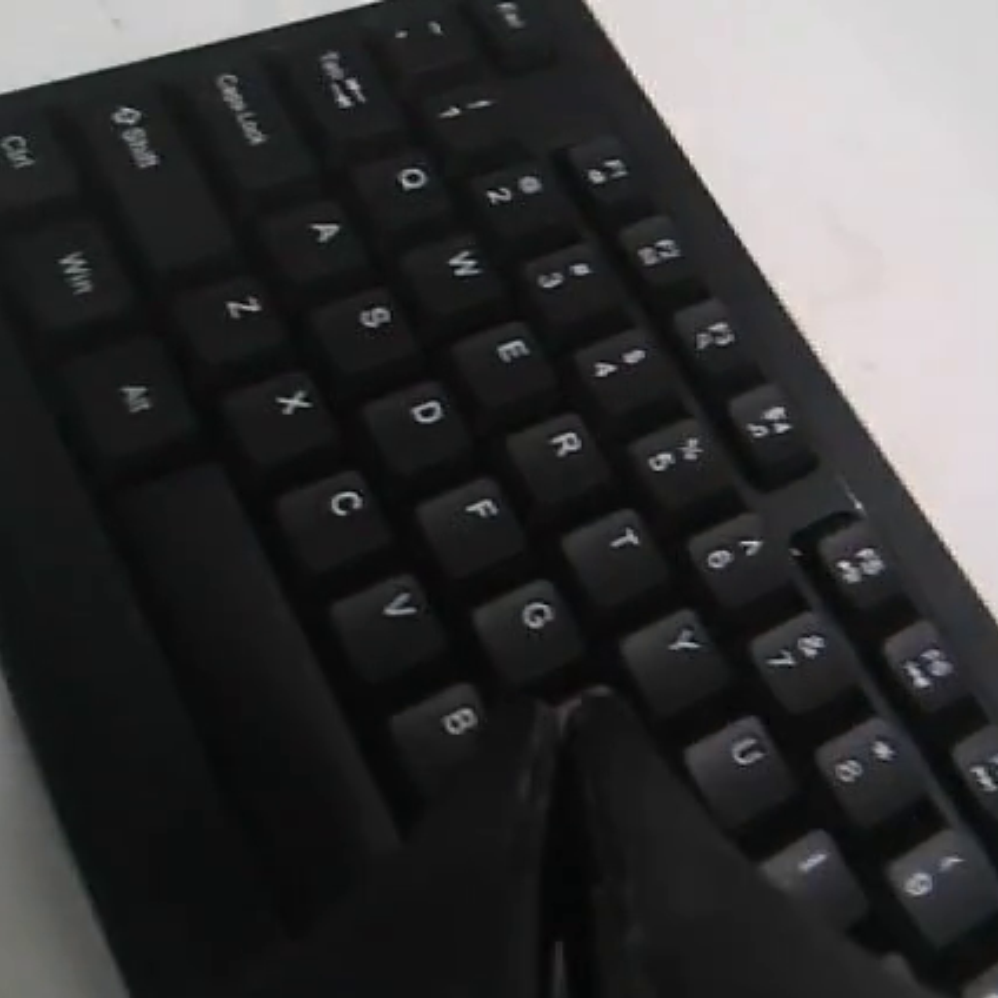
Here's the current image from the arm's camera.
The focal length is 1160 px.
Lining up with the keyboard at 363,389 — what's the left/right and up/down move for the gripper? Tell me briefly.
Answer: You point straight at the keyboard at 363,389 after moving 3.0 cm left and 2.6 cm up.
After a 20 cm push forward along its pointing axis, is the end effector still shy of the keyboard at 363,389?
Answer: No.
